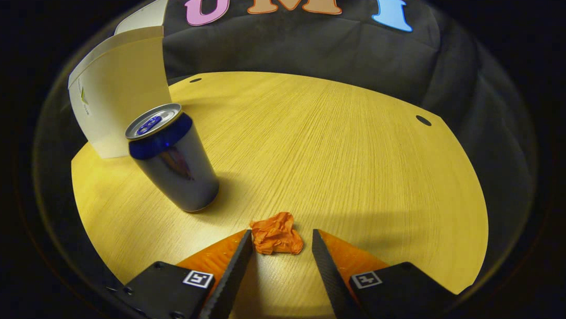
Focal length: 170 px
Q: What's the distance between pixel (214, 234) and pixel (365, 191), in inches?
A: 6.3 inches
Q: Need the closer of pixel (214, 234) and pixel (402, 151) to the camera.
A: Pixel (214, 234) is closest.
Q: does pixel (365, 191) sit closer to the lens than pixel (424, 163) does
(Y/N)
A: Y
Q: What is the distance between pixel (301, 174) and pixel (298, 227), measured point to point, in inches?
A: Roughly 2.6 inches in a straight line.
Q: Compute the depth of pixel (236, 115) in camera coordinates. Measure in inches.
A: Pixel (236, 115) sits about 11.1 inches away.
Q: Pixel (402, 151) from pixel (236, 115), distance, in inches?
A: Looks like 11.0 inches.
